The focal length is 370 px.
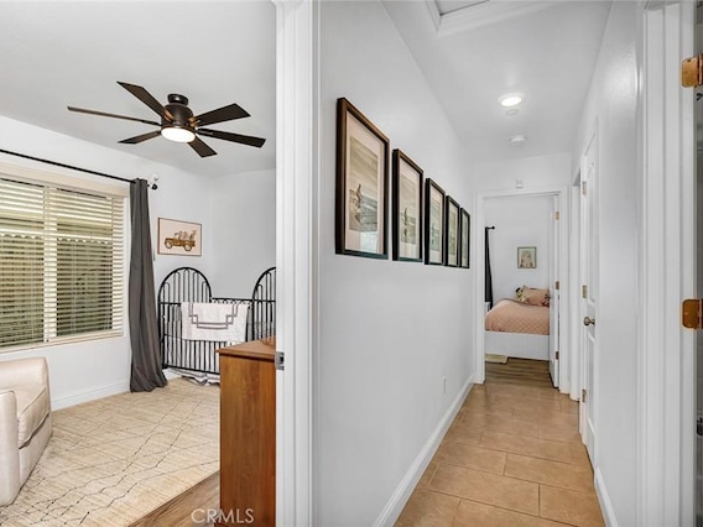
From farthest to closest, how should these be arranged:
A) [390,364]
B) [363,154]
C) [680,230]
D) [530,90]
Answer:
[530,90] > [390,364] > [363,154] > [680,230]

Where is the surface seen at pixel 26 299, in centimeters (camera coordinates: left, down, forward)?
(286, 32, 336)

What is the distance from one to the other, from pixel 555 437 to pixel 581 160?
214 cm

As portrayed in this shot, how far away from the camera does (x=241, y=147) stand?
4.06 m

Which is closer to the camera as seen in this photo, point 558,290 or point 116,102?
point 116,102

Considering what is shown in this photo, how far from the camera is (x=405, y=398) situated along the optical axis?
201 cm

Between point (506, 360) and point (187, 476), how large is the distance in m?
4.34

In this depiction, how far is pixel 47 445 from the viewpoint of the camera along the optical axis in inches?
106

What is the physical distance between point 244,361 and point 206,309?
9.02 ft

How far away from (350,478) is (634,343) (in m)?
1.21

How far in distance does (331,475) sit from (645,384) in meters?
1.09

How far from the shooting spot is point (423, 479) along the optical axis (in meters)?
2.20

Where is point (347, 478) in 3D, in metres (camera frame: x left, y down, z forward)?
(0.01, 0.82, 1.41)

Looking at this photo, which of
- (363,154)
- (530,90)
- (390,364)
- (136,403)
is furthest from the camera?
(136,403)

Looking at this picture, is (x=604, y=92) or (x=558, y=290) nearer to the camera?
(x=604, y=92)

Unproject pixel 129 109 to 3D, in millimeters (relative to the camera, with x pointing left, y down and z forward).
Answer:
(1790, -1246, 3044)

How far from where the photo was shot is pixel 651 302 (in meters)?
1.14

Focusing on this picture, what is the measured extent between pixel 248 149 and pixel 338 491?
361 cm

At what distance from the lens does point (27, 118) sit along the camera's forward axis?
323 centimetres

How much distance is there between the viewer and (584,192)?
8.79ft

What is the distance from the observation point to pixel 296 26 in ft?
3.96

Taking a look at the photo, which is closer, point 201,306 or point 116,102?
point 116,102

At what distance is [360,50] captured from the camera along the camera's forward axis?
5.04 ft
